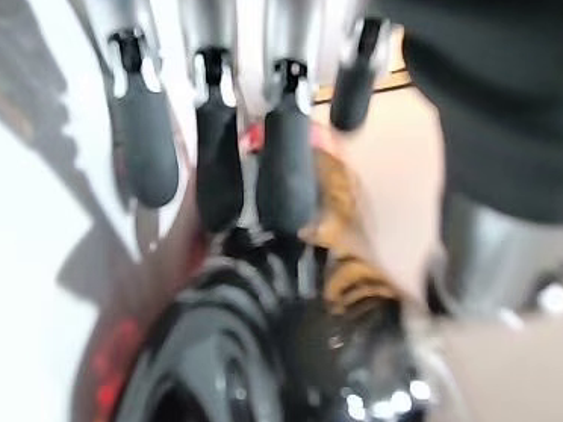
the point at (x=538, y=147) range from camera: 0.06 meters
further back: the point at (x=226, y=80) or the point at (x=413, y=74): the point at (x=226, y=80)
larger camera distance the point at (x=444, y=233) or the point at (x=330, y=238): the point at (x=330, y=238)
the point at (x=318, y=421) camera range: 0.11 meters
